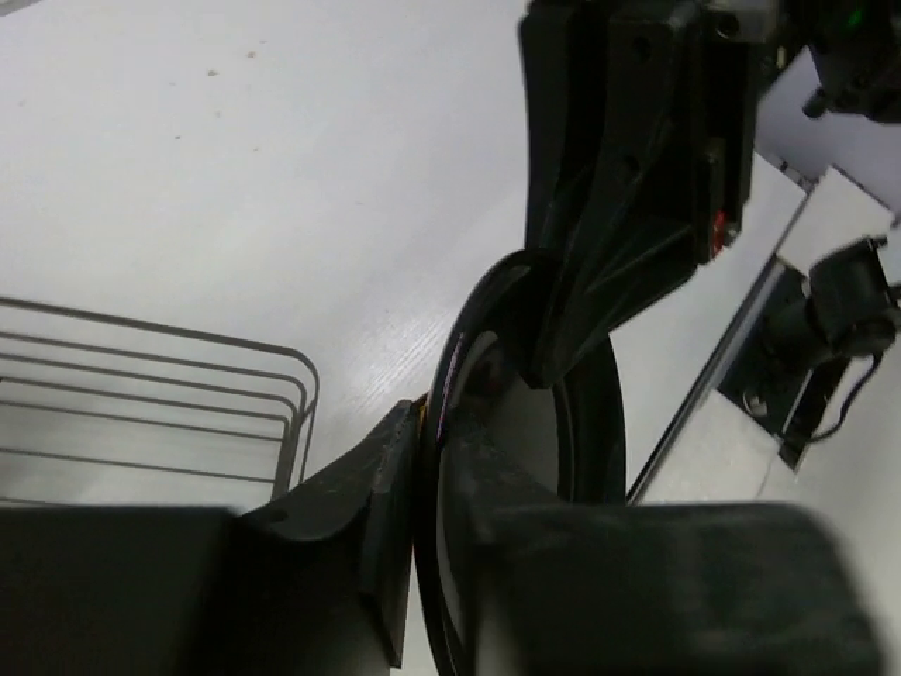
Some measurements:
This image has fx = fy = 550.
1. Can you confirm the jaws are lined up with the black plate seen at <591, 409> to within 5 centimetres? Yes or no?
No
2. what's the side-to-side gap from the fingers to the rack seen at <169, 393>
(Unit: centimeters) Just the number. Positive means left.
20.5
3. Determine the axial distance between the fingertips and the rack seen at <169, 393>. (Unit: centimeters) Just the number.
14.7
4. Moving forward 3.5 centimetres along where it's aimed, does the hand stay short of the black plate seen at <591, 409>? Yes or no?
Yes
